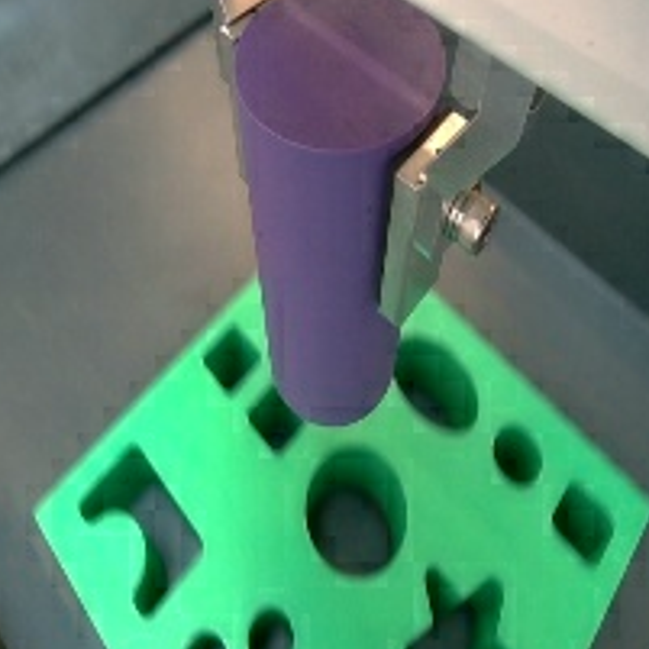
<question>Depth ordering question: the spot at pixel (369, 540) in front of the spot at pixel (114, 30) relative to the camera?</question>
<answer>yep</answer>
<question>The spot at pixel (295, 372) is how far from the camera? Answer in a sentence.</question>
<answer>Judging by eye, the spot at pixel (295, 372) is 16.5 centimeters from the camera.</answer>
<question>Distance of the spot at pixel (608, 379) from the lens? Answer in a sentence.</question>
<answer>The range from the camera to the spot at pixel (608, 379) is 35.0 centimeters.</answer>
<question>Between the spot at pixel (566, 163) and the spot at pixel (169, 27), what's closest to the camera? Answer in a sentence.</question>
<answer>The nearer to the camera, of the spot at pixel (566, 163) and the spot at pixel (169, 27), is the spot at pixel (566, 163).</answer>
